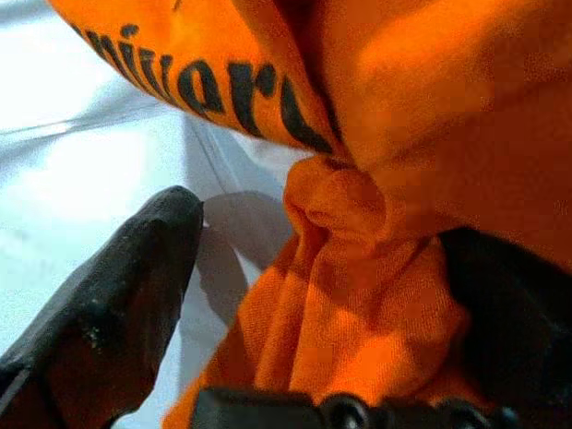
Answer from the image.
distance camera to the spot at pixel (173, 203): 83 mm
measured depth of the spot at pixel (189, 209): 85 mm
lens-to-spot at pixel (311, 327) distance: 83 mm
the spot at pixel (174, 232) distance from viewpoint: 78 mm
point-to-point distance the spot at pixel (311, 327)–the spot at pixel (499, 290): 39 mm
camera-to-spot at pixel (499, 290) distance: 70 mm
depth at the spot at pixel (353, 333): 80 mm
